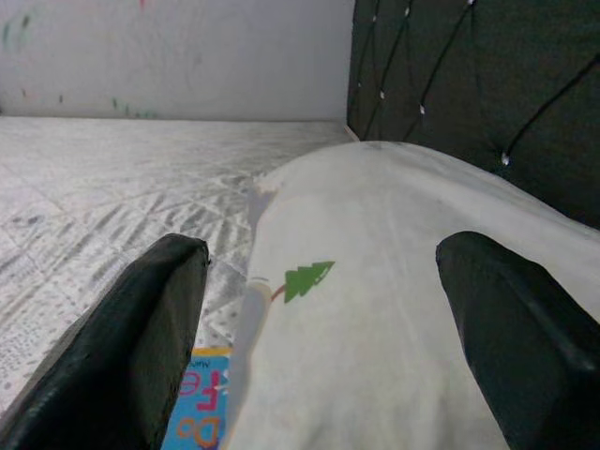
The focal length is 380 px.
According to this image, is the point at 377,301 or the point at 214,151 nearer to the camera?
the point at 377,301

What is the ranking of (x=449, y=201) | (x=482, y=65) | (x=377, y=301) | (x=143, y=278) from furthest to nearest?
(x=482, y=65), (x=449, y=201), (x=377, y=301), (x=143, y=278)

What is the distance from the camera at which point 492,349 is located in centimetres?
8.0

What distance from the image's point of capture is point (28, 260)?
537 mm

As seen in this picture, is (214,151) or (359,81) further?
(359,81)

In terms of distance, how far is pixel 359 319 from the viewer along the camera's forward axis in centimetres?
23.8

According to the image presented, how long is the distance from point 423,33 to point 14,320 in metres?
0.757

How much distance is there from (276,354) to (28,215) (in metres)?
0.629

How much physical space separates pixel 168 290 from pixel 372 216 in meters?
0.268

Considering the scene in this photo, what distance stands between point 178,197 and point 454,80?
532 mm

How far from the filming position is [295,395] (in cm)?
21.4

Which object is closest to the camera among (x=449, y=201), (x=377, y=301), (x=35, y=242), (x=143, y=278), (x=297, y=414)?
(x=143, y=278)

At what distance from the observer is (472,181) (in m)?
0.368

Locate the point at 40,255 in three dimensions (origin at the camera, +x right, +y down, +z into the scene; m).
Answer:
(-0.377, 0.048, 0.551)

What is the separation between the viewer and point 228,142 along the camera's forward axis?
110.8cm

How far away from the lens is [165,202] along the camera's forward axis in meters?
0.723

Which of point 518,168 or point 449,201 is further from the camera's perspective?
point 518,168

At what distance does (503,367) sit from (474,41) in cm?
56.3

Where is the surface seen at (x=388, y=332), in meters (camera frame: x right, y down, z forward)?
(0.052, 0.065, 0.224)

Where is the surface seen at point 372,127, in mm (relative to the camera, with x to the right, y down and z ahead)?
(192, -251, 1015)

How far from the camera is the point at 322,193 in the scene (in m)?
0.393

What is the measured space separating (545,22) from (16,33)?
1.504 meters

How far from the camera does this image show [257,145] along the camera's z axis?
107.6 centimetres
